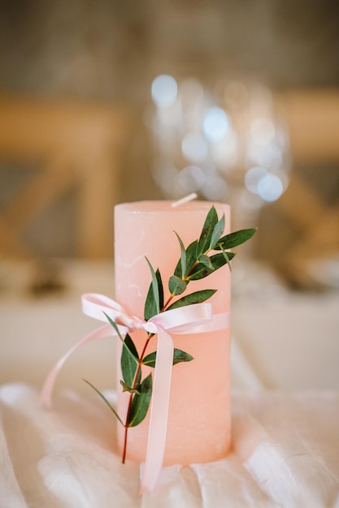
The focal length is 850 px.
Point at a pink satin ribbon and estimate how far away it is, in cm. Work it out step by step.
Position in the image: (162, 364)
Edges: (141, 491), (154, 316)
Apparent size = sqrt((154 - 141)**2 + (491 - 316)**2) = 175 px
Actual size ~ 10.2 cm
Depth = focal length * actual size / apparent size = 850 * 10.2 / 175 = 49.5 cm
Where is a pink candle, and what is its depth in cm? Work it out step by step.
Position in the image: (207, 350)
Edges: (156, 201), (197, 462)
Apparent size = sqrt((197 - 156)**2 + (462 - 201)**2) = 264 px
Actual size ~ 16.5 cm
Depth = focal length * actual size / apparent size = 850 * 16.5 / 264 = 53.1 cm
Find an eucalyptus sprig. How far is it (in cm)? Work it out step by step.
Position in the image: (154, 303)
Edges: (123, 462), (223, 216)
Apparent size = sqrt((223 - 123)**2 + (462 - 216)**2) = 266 px
Actual size ~ 15.6 cm
Depth = focal length * actual size / apparent size = 850 * 15.6 / 266 = 49.8 cm
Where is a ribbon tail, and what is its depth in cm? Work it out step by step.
Position in the image: (158, 411)
Edges: (149, 491), (166, 332)
Apparent size = sqrt((166 - 149)**2 + (491 - 332)**2) = 160 px
Actual size ~ 9.3 cm
Depth = focal length * actual size / apparent size = 850 * 9.3 / 160 = 49.4 cm
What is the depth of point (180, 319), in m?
0.493
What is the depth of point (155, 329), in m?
0.499
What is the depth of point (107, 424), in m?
0.587
